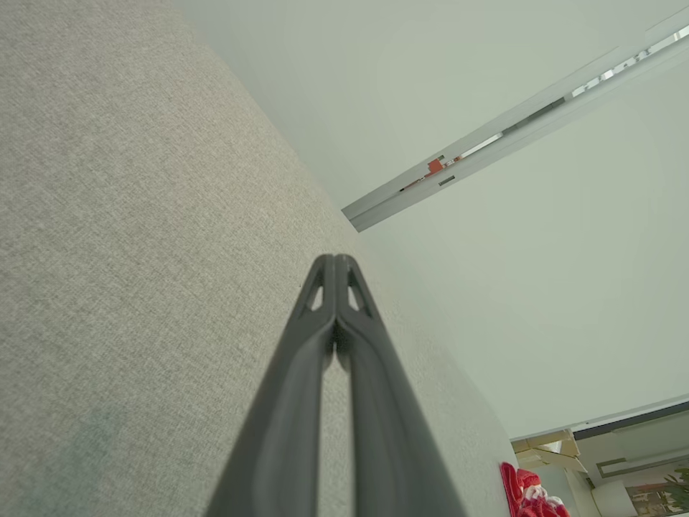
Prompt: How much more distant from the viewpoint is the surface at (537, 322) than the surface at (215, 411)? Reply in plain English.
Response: 758mm behind.

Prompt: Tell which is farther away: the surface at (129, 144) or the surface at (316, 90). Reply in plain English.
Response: The surface at (316, 90) is further away.

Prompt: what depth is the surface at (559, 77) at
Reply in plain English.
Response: The camera is 624mm from the surface at (559, 77).

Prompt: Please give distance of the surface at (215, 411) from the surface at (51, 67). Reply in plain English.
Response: About 216mm, straight-line.

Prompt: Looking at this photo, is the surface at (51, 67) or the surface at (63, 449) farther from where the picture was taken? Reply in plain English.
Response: The surface at (51, 67) is the farther one.

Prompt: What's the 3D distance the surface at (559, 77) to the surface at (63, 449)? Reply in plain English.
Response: It's about 804mm.

